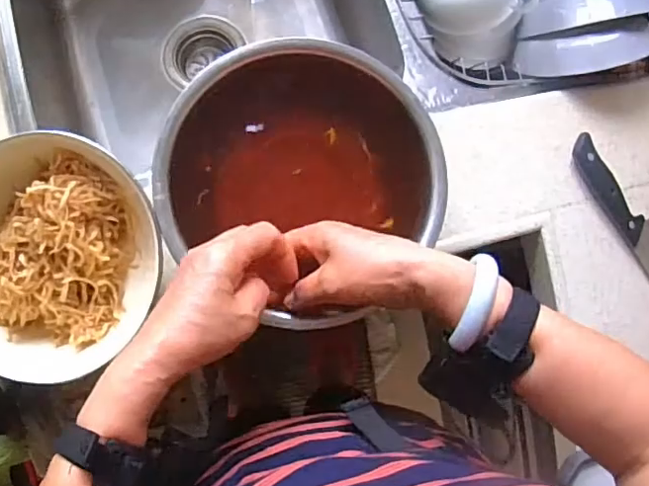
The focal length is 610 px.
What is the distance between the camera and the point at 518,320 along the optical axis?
0.386 metres

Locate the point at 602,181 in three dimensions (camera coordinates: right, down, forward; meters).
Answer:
(0.282, -0.064, 0.563)

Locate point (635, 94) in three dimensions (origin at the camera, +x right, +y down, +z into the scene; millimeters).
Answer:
(344, -163, 585)

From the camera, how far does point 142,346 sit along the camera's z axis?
35.8 centimetres

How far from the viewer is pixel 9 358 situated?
0.447m

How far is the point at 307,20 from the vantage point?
76.7 cm

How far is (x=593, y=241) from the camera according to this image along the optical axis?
574 mm

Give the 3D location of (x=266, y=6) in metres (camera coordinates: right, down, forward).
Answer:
(-0.068, -0.322, 0.777)

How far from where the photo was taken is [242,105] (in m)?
0.485

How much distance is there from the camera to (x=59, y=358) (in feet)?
1.539

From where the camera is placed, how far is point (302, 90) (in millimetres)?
492

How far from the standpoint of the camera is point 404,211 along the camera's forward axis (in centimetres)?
50.6
